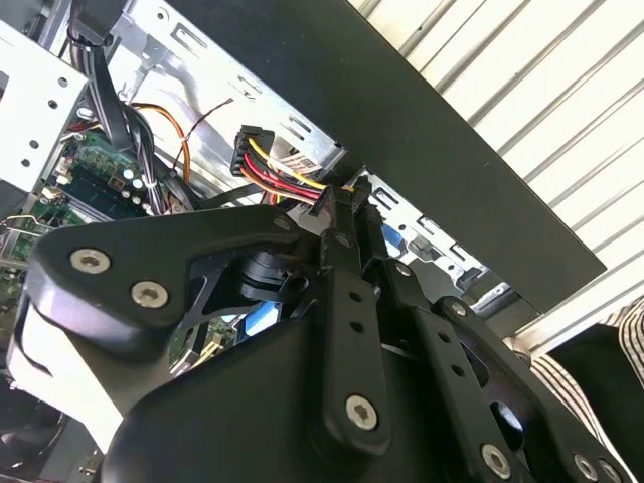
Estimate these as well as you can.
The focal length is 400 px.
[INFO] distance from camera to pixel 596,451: 8.3 centimeters
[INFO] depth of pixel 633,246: 39.0 centimeters
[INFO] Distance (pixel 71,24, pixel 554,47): 30.8 centimeters
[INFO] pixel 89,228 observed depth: 7.5 centimeters
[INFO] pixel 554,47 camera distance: 29.1 centimeters
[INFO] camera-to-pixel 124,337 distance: 6.4 centimeters
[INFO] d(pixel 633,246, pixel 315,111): 40.4 centimeters
